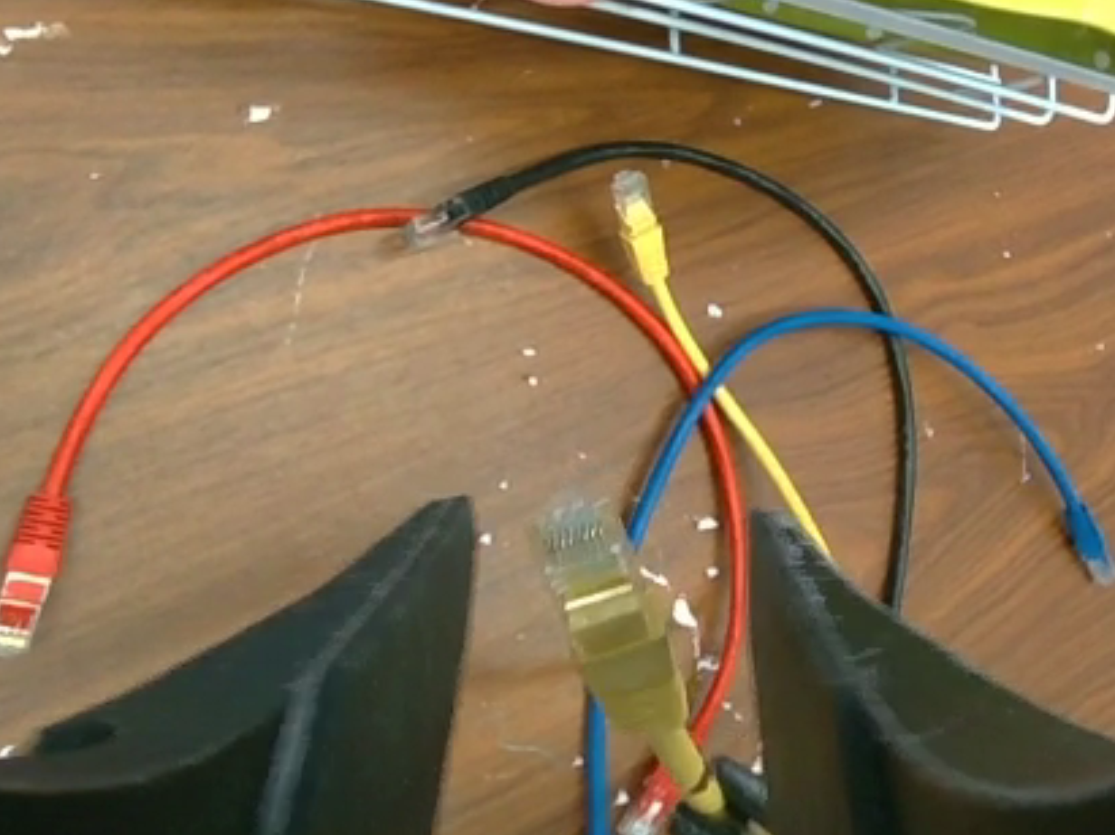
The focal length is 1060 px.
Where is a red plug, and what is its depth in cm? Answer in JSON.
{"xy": [36, 548], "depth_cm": 29.1}
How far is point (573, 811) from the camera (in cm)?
37.3
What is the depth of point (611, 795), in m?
0.380
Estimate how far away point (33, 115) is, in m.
0.310
